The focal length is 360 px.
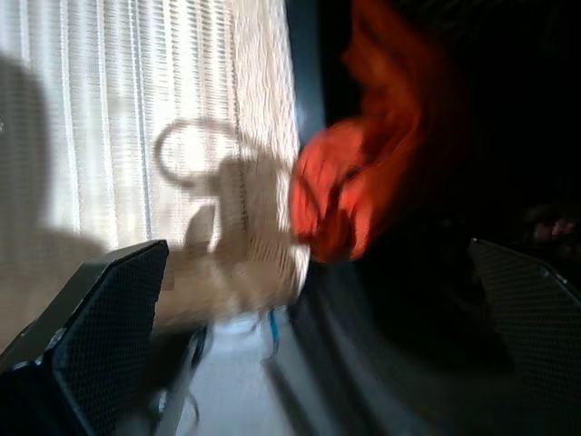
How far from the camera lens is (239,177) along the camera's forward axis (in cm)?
31.5

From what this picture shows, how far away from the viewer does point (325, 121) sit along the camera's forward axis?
1.082ft

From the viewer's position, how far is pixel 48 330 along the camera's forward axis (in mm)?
59

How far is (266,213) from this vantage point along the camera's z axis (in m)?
0.295

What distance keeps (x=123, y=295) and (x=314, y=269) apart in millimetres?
230

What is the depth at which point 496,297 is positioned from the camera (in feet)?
0.319

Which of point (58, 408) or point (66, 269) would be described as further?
point (66, 269)

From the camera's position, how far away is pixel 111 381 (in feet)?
0.238

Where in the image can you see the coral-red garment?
(363, 173)

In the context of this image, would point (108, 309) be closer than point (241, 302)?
Yes

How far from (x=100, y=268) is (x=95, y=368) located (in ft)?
0.067

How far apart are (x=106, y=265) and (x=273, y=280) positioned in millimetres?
204

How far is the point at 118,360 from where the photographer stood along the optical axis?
7.5 centimetres

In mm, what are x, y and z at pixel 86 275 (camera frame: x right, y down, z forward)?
(-43, 12, 74)

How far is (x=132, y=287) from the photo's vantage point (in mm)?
83

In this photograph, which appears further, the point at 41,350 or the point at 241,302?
the point at 241,302

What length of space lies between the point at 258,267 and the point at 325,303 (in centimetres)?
6.2

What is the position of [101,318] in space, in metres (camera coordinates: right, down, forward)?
(-0.037, 0.020, 0.070)
